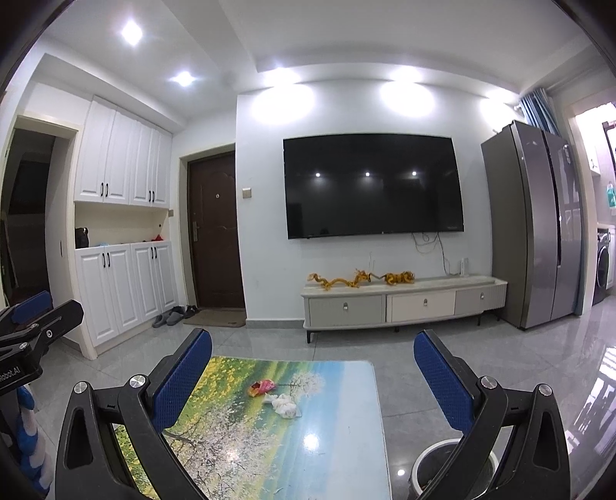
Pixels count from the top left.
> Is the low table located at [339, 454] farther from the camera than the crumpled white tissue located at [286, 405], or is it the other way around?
The crumpled white tissue
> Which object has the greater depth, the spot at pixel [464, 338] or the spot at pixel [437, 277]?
The spot at pixel [437, 277]
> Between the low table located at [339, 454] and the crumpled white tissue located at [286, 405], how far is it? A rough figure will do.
0.2 m
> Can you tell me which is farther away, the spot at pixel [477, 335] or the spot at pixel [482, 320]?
The spot at pixel [482, 320]
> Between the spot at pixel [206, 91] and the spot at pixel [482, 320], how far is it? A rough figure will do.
3.7 m
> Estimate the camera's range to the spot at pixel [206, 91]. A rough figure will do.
2.0 m
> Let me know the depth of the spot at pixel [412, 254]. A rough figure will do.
2.0 m
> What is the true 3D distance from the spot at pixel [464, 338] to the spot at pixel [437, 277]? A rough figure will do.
0.6 m
